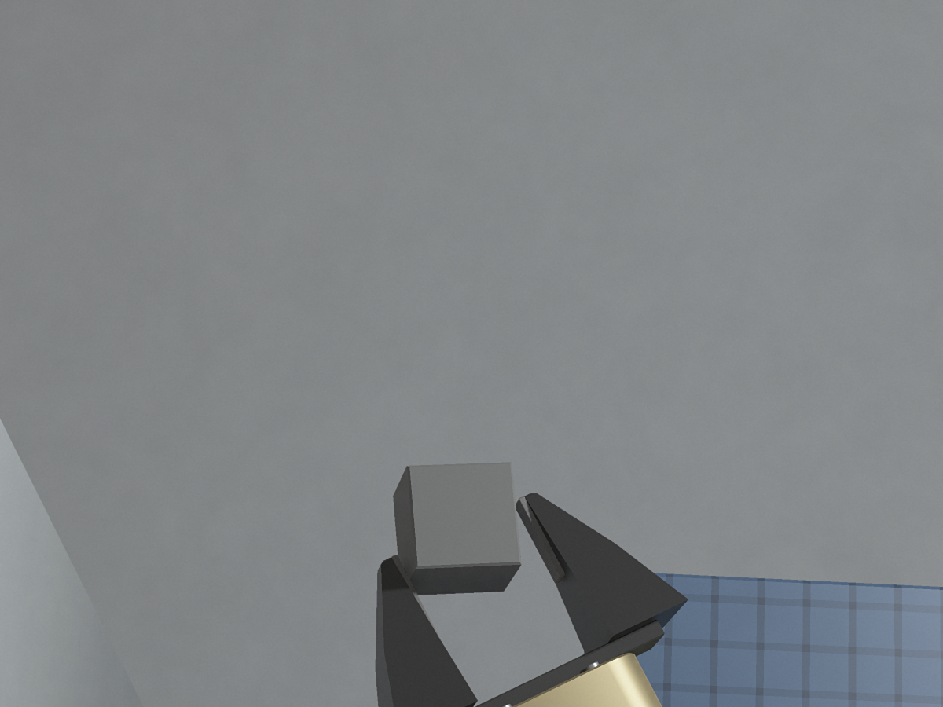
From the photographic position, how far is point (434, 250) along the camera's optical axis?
2.221 m

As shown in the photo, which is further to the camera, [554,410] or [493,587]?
[554,410]

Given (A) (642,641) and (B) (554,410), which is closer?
(A) (642,641)

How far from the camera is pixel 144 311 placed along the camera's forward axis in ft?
7.220

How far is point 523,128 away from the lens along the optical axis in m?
2.254

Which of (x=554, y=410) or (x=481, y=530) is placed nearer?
(x=481, y=530)

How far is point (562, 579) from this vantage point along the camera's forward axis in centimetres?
97.0

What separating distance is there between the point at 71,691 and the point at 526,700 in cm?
57.0

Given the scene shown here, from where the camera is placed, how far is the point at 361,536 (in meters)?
2.150

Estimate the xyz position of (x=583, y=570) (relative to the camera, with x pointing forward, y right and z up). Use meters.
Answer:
(0.957, 0.038, -0.074)

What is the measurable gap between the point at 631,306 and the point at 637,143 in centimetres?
13.9

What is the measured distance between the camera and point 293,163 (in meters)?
2.241

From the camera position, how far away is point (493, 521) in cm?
95.2

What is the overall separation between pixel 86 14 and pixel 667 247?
1.670 ft

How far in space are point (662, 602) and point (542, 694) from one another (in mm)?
53

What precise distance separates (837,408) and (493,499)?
126.5 centimetres

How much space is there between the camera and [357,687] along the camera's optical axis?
6.936ft

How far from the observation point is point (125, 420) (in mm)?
2173

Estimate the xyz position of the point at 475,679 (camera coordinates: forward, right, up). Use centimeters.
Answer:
(211.8, 0.3, -24.7)

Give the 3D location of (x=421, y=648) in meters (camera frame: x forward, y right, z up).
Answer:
(0.938, -0.017, -0.099)

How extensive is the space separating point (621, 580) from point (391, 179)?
4.287 feet
